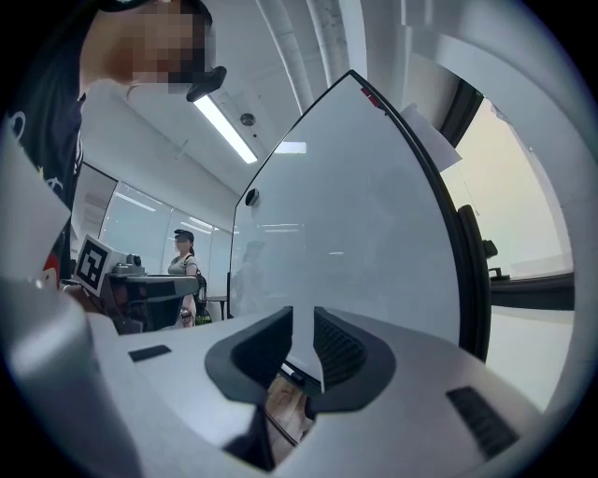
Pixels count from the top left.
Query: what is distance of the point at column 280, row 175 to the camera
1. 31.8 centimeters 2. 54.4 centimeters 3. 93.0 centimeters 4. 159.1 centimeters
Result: 2
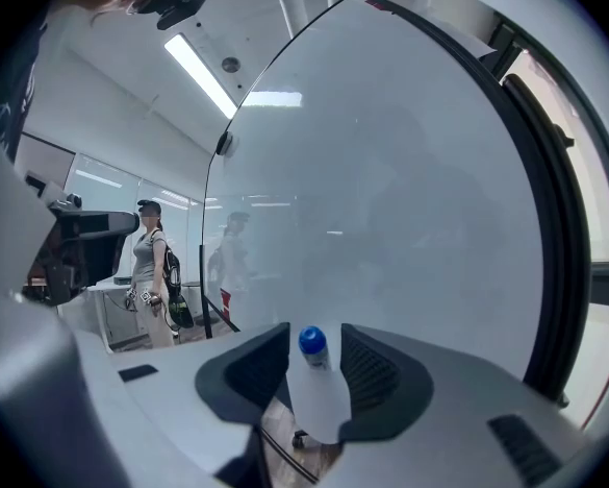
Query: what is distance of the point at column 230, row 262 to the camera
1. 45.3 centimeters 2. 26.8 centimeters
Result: 1
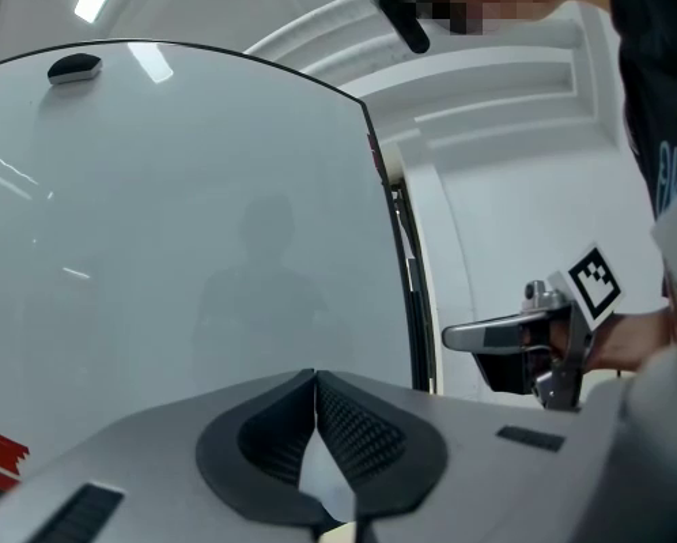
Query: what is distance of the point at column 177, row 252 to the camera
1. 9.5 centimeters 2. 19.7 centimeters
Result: 2
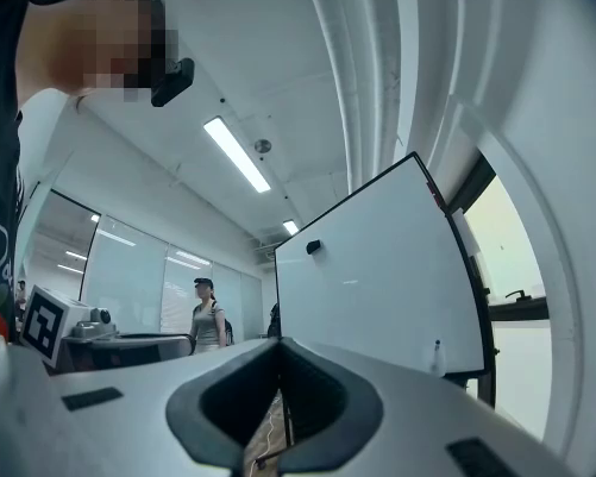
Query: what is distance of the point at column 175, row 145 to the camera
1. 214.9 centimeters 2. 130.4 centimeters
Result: 1
